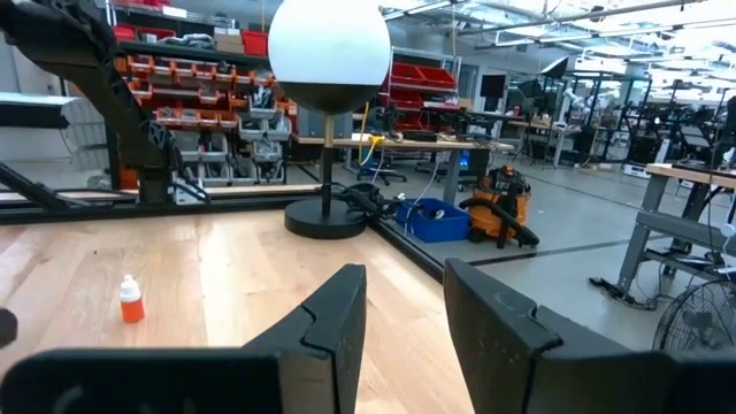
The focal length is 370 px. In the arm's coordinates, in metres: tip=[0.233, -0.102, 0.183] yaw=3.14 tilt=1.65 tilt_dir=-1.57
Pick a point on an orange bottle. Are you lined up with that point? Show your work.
Orange bottle: pixel (131, 298)
Going straight down, the gripper lands: below the picture
Offset right in the picture ~ -0.244 m
Offset up in the picture ~ 0.241 m
Picture right, in the arm's axes = (cos(yaw), sin(yaw)) = (cos(3.14), sin(3.14)) = (-1.000, 0.002)
Picture up, in the arm's axes = (-sin(yaw), cos(yaw)) = (-0.002, -1.000)
Move = offset right * picture right + offset up * picture up = -0.244 * (-1.000, 0.002) + 0.241 * (-0.002, -1.000) = (0.244, -0.241) m
Goal = tip + move = (0.233, -0.102) + (0.244, -0.241) = (0.477, -0.343) m
Distance to move = sqrt(0.244**2 + (-0.241)**2) = 0.343 m
Lined up (within 0.02 m)? 0.343 >= 0.02, so no
